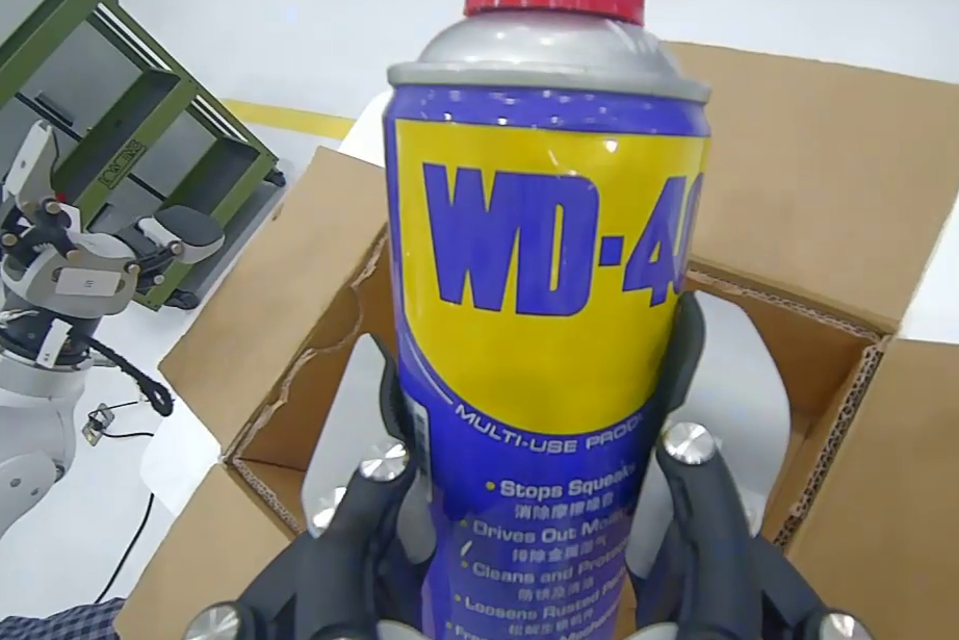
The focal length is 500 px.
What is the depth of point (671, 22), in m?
1.546
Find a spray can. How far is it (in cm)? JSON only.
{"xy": [543, 136], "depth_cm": 7.2}
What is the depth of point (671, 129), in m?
0.078
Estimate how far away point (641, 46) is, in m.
0.079
